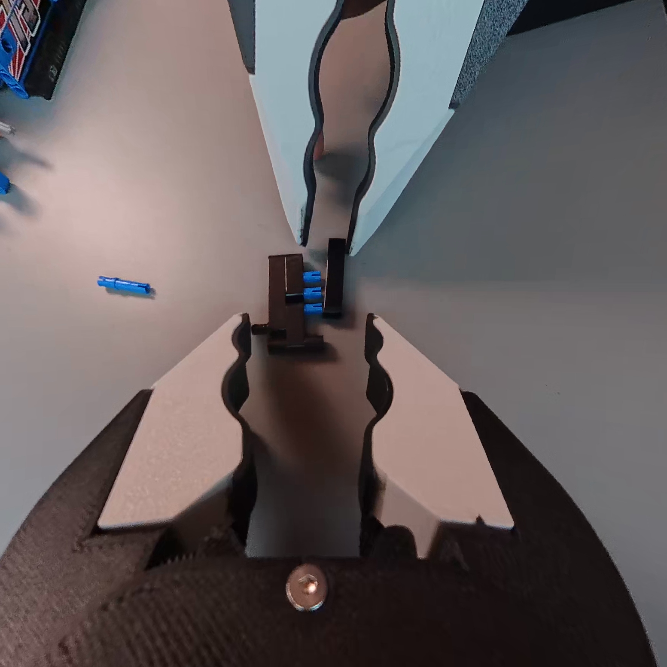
Tell me the distance from the viewpoint to the surface at (x=84, y=69). Close to 20.2 cm.
how far away is the surface at (x=14, y=504) from the camera in this shot That's 13.3 cm.
What's the depth of the surface at (x=160, y=209) in this frame? The surface at (x=160, y=209) sits about 17.5 cm away.
Pick the nearer of the surface at (x=259, y=412) and the surface at (x=476, y=213). The nearer one is the surface at (x=259, y=412).
Estimate how far from the lens the surface at (x=83, y=138) is. Approximately 18.8 cm.
Looking at this photo, what's the depth of the surface at (x=209, y=373)? Approximately 9.6 cm.
What is the Euclidean distance between the surface at (x=259, y=412) and the surface at (x=84, y=69)? Straight line: 22.9 cm.
